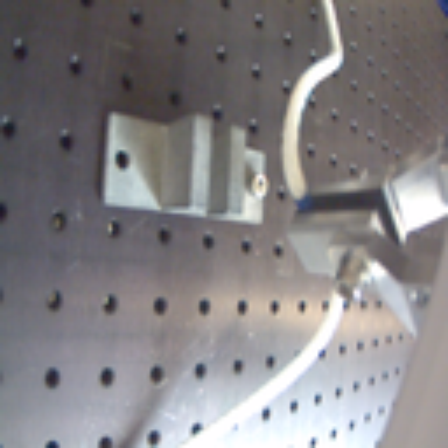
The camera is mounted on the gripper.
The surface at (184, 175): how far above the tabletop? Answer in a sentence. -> It's 21 mm up.
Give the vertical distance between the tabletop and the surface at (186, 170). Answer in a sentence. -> Its height is 22 mm.
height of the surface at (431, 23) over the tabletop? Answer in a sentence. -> It's 0 mm up.
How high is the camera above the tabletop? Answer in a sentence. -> It's 147 mm up.
